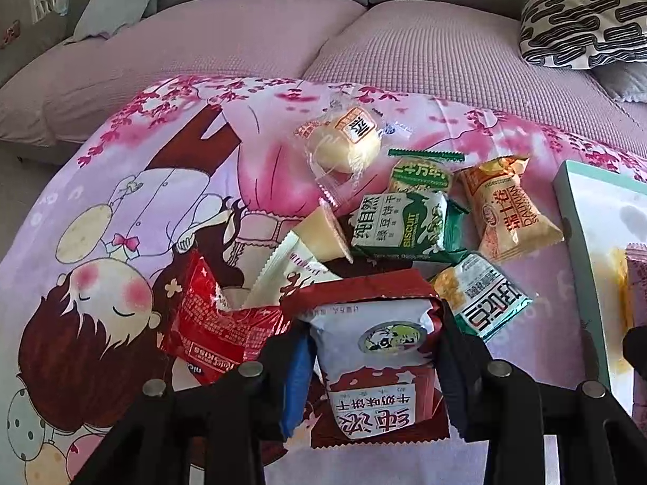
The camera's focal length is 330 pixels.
Q1. What does the green biscuit packet at pixel (394,224) measure across?
A1. About 0.043m

Q2. how long the green biscuit packet at pixel (394,224) in real life
A2. About 0.072m

Q3. Roughly how far is the yellow bread packet at pixel (512,227) from the green biscuit packet at pixel (394,224) in the actual scene?
A3. About 0.082m

